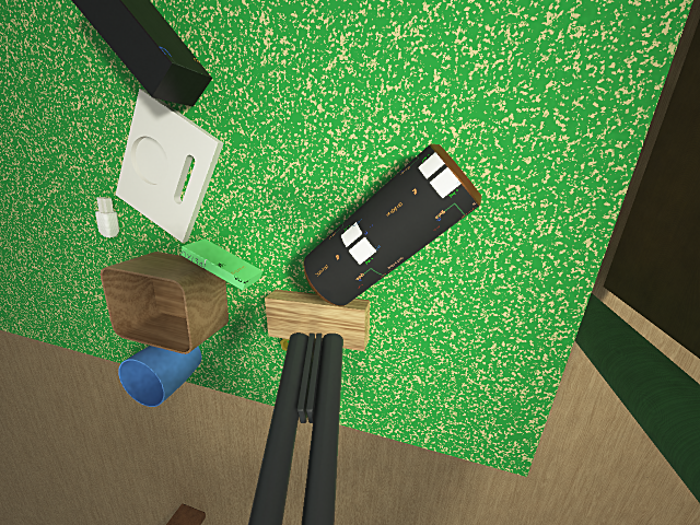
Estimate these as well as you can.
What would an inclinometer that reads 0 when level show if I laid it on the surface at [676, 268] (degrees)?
Approximately 90°.
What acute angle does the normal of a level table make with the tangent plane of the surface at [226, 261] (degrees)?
Approximately 0°.
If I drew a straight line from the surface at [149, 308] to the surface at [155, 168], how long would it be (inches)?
Approximately 6.2 inches.
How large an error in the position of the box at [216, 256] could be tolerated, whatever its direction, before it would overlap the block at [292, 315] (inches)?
Approximately 0.7 inches.
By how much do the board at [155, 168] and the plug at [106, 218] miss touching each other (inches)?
Approximately 0.5 inches.
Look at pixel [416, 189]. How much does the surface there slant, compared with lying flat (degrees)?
Approximately 22°.
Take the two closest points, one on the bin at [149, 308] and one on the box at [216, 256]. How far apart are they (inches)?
Approximately 0.3 inches.
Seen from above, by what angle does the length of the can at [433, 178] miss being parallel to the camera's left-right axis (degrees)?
Approximately 43°.
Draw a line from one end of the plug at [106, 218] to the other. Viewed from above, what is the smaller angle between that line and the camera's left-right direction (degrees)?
Approximately 83°.
